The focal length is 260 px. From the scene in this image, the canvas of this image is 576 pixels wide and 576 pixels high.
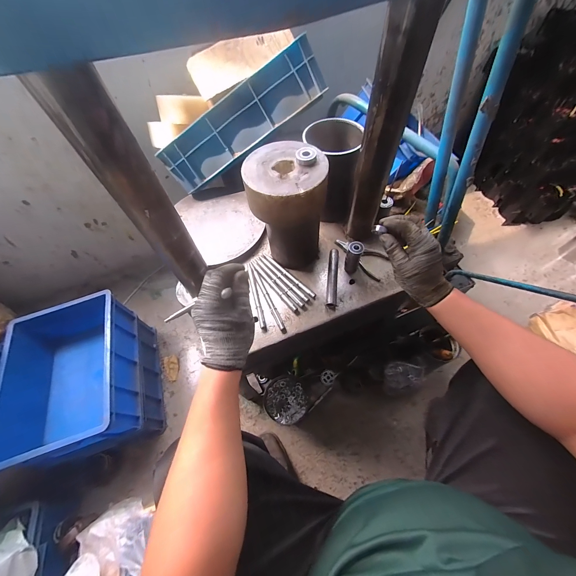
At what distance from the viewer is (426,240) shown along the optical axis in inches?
16.01

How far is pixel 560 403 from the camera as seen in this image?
0.319 metres

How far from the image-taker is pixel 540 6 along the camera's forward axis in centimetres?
102.1

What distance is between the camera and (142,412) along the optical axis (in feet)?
2.393

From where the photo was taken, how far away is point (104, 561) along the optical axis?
0.580 meters

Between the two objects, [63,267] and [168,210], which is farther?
[63,267]

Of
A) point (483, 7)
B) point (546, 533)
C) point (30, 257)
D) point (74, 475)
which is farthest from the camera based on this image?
point (30, 257)

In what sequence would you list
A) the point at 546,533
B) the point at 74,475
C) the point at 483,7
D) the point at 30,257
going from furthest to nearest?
the point at 30,257 → the point at 74,475 → the point at 483,7 → the point at 546,533

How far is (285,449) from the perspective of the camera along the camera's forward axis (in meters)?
0.790

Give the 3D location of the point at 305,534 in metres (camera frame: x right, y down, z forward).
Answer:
(0.026, 0.368, 0.385)

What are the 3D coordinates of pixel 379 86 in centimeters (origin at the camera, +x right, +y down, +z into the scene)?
(13.1, -28.8, 36.9)

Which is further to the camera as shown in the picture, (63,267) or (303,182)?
(63,267)

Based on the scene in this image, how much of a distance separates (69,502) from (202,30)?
1.122m

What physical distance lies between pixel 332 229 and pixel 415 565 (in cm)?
58.0

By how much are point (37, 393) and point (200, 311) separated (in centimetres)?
77.8

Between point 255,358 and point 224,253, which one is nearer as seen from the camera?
point 224,253

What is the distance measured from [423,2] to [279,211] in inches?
11.38

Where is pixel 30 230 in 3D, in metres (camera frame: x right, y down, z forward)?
(-0.881, -0.197, 0.884)

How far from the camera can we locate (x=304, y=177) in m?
0.419

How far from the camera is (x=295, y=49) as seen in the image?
21.86 inches

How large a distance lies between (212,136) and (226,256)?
29.4 centimetres

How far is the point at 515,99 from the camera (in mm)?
1045

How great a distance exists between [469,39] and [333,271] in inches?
16.94
